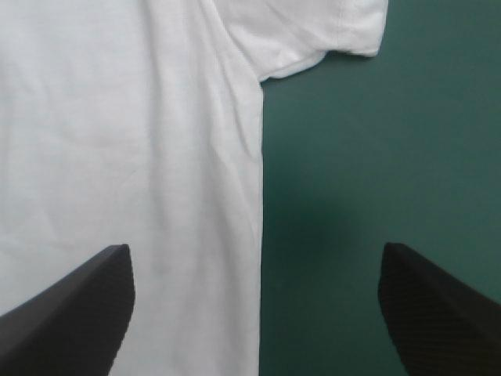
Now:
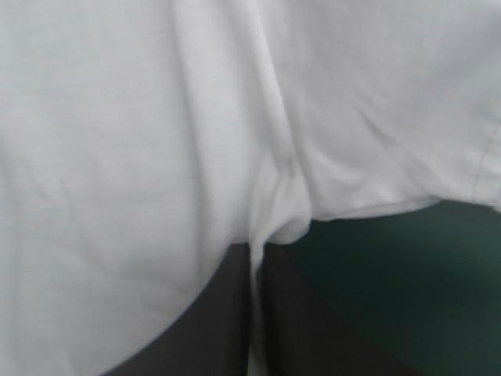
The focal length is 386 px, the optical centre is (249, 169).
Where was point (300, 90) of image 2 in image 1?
[211, 16]
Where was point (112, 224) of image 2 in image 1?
[84, 110]
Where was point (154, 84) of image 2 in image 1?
[112, 13]
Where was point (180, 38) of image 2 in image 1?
out of view
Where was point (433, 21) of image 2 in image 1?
out of view
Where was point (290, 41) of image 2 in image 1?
out of view
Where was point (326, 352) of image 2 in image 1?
on the gripper
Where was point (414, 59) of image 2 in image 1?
out of view
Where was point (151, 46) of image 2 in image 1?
out of view
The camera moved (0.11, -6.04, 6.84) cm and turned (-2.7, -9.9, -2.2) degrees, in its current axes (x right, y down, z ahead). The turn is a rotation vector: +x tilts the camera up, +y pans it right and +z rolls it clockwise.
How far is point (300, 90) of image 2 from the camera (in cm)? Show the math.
Match in image 1: (211, 16)
Lens distortion: small
Without the rotation = (211, 16) rotated by (2.7, 9.9, 2.2) degrees = (284, -5)
Shift in y = -5 − 90 = -95 px
Pixels from centre = -5 − 169 = -174 px
Depth = (focal length × move down − pixels from centre × move ahead) / shift = (386 × (-6.04) − (-174) × 6.84) / (-95) = (-2331.44 − (-1190.16)) / (-95) = -1141.28 / (-95) = 12.0 cm
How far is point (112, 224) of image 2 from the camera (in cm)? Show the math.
Match in image 1: (84, 110)
Lens distortion: small
Without the rotation = (84, 110) rotated by (2.7, 9.9, 2.2) degrees = (160, 90)
Shift in y = 90 − 224 = -134 px
Pixels from centre = 90 − 169 = -79 px
Depth = (focal length × move down − pixels from centre × move ahead) / shift = (386 × (-6.04) − (-79) × 6.84) / (-134) = (-2331.44 − (-540.36)) / (-134) = -1791.08 / (-134) = 13.4 cm
